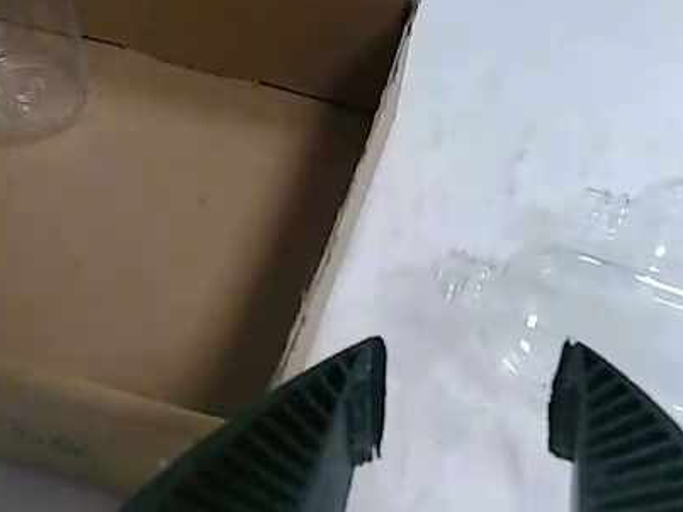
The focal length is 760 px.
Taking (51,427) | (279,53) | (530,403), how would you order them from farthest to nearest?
(279,53)
(530,403)
(51,427)

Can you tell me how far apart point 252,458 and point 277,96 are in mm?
215

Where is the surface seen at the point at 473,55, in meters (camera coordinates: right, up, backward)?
(0.056, 0.086, -0.322)

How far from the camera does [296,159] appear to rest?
11.03 inches

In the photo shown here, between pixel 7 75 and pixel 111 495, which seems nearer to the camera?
pixel 111 495

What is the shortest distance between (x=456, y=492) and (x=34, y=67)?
187 millimetres

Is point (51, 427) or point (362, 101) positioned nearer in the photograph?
point (51, 427)

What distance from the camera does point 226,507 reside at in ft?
0.309

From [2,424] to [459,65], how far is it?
0.217 m

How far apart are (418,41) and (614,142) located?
0.094 meters

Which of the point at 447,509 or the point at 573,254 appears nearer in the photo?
the point at 447,509

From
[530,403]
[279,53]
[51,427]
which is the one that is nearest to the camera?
[51,427]

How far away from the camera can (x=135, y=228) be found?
258 mm

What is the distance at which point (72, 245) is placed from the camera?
0.831ft

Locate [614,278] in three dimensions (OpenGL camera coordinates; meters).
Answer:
(0.093, -0.008, -0.254)

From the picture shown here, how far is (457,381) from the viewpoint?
0.749 ft

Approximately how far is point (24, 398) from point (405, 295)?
0.116 meters

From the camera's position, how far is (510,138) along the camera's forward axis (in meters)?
0.292

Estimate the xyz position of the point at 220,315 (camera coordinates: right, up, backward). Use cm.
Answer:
(-3.7, -1.8, -24.1)

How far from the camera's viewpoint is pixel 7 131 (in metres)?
0.275

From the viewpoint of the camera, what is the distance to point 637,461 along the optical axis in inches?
3.89

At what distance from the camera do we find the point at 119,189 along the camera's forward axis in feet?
0.879

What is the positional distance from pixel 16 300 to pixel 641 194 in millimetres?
214
